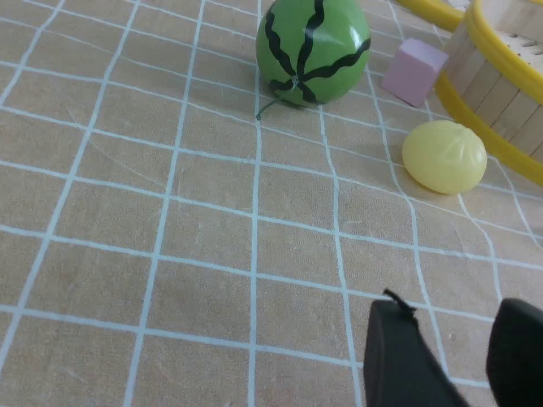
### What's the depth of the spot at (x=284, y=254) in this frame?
25.9cm

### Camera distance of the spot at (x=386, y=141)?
36.4cm

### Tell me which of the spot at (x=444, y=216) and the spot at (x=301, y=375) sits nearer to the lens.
The spot at (x=301, y=375)

